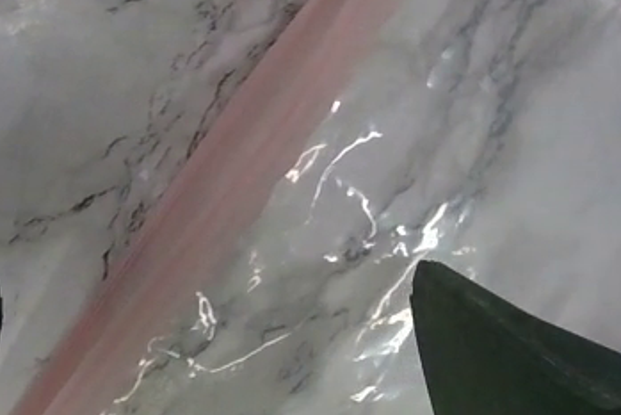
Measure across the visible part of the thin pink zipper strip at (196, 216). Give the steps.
True size ≈ 2.3 cm
Edge pixels: (166, 195), (234, 243)
Size in the image = √((234 - 166)² + (243 - 195)²) = 83 px
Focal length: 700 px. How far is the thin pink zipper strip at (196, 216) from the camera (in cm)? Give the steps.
Depth = focal length · true size / size in the image = 700 · 2.3 / 83 = 19.4 cm
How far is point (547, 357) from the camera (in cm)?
9.4
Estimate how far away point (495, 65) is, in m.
0.210
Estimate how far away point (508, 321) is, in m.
0.108
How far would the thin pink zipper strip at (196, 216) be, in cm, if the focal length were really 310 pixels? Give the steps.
Depth = focal length · true size / size in the image = 310 · 2.3 / 83 = 8.6 cm
